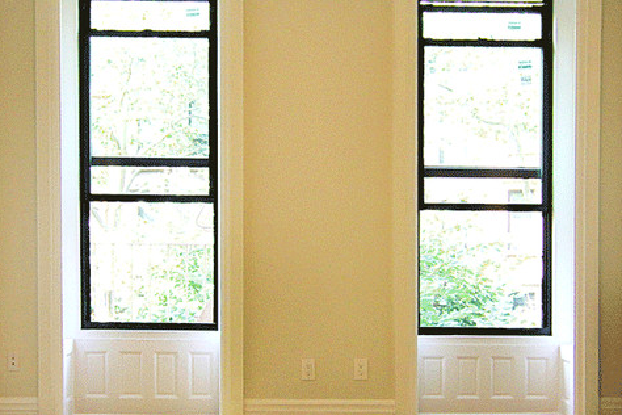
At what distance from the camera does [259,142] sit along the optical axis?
470 cm

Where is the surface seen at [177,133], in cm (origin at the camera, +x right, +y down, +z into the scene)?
(-86, -48, 504)

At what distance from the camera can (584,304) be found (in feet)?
15.5

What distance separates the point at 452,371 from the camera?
4.99m

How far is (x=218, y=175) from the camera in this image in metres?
4.90

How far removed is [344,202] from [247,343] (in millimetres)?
1026

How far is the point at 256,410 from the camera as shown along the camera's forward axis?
15.2ft

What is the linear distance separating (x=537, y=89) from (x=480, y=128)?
1.48 feet

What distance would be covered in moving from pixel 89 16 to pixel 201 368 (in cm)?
236

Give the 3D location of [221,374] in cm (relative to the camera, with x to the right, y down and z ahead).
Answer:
(-54, 101, 467)

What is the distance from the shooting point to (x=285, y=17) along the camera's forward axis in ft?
15.5

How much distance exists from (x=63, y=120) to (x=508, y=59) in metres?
2.84

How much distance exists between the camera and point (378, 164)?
473cm

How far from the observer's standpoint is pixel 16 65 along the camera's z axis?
468cm

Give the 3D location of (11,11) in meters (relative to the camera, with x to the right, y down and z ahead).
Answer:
(-1.79, -1.17, 4.69)

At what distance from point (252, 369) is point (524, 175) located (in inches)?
84.6

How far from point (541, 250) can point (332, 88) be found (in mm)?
1738

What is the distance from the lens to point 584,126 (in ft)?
15.7
